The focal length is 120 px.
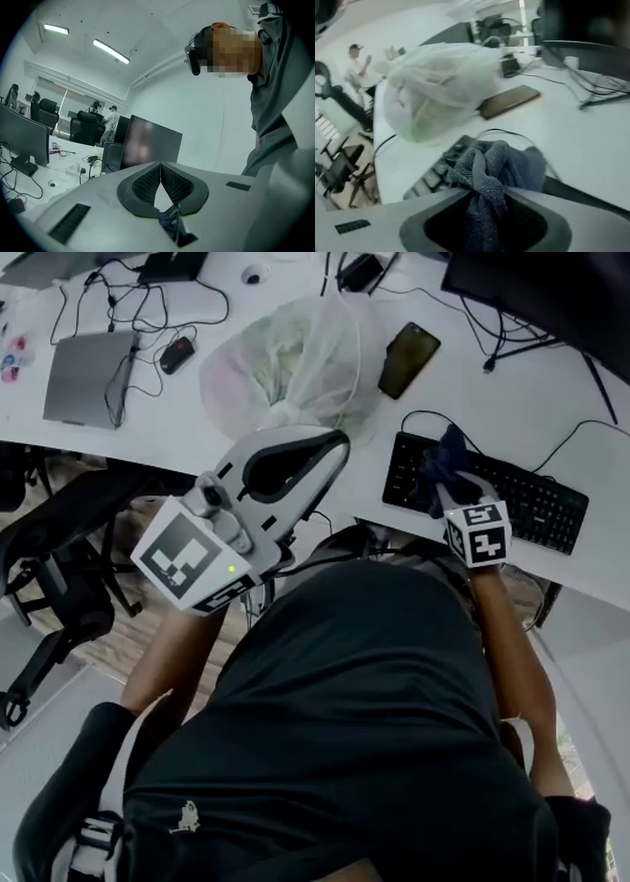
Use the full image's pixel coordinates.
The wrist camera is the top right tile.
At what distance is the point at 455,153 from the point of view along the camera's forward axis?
175 millimetres

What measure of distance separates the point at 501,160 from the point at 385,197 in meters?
0.212

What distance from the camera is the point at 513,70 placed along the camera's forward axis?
1.310 feet

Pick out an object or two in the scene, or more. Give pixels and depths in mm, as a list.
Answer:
- cloth (491,174): 100 mm

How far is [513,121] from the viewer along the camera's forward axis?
228 mm

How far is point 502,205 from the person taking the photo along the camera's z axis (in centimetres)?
8.4

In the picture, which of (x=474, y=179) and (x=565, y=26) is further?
(x=565, y=26)

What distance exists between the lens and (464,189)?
0.317 feet

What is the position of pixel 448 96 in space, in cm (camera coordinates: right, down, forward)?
(-4.9, -5.8, 24.8)

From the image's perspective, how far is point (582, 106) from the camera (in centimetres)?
18.5

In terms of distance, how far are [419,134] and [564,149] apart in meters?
0.271

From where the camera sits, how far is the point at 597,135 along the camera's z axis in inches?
5.49

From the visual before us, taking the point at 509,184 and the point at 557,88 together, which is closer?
the point at 509,184

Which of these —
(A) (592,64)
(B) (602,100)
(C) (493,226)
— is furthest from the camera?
(A) (592,64)

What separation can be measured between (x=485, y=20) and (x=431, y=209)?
193.0 cm

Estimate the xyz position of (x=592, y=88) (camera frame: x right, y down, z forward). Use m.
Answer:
(0.306, -0.098, 0.224)

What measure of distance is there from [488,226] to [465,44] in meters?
0.362

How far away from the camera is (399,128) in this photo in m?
0.262
